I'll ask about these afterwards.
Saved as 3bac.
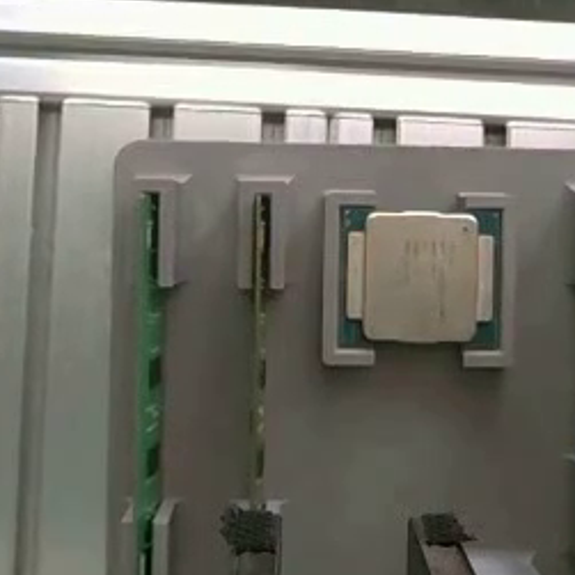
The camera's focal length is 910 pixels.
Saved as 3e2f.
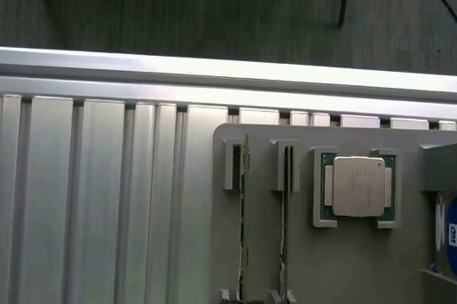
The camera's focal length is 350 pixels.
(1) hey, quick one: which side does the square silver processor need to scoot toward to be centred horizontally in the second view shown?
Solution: left
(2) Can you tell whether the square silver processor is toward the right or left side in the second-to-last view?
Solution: right
